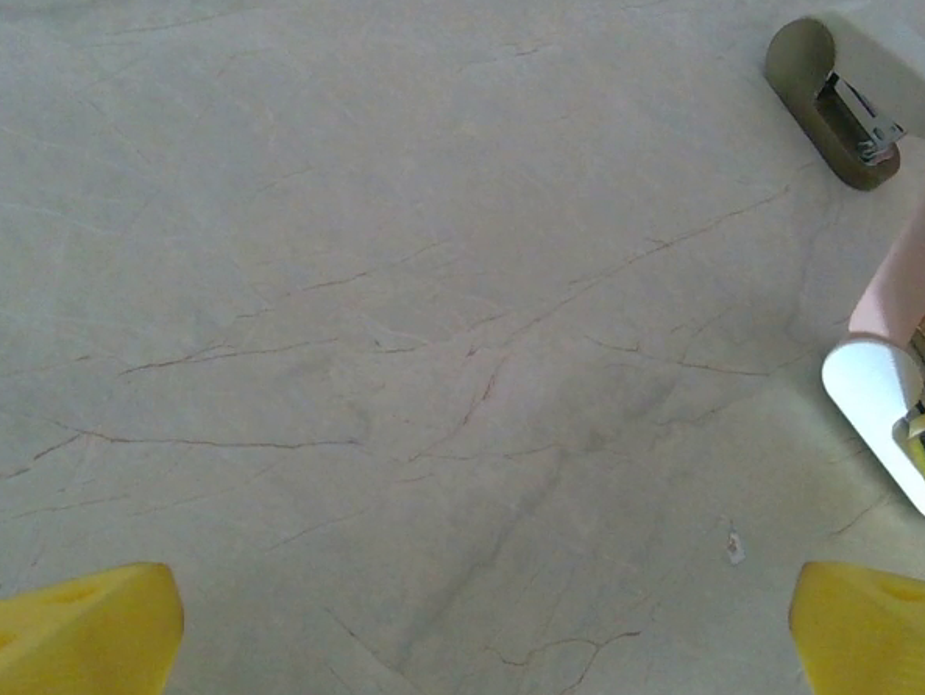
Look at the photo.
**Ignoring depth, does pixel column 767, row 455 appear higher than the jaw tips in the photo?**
Yes.

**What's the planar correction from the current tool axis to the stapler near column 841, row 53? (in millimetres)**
Right: 124 millimetres, up: 77 millimetres.

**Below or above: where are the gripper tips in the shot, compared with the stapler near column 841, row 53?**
Below.

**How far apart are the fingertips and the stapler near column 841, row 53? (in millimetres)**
About 222 millimetres.

